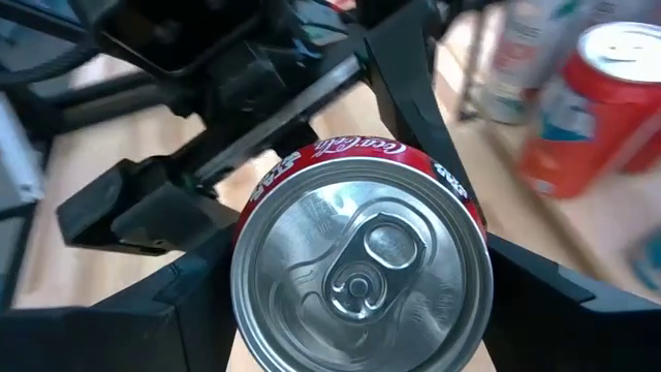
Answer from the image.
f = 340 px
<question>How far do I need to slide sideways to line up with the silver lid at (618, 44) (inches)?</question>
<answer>I'd say 6.5 in to the right.</answer>
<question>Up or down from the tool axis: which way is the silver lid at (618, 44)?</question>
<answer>Shift up.</answer>
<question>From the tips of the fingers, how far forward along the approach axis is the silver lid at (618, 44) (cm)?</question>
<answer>Looks like 12.1 cm.</answer>
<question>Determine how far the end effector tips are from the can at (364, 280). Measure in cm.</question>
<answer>Close to 3.5 cm.</answer>
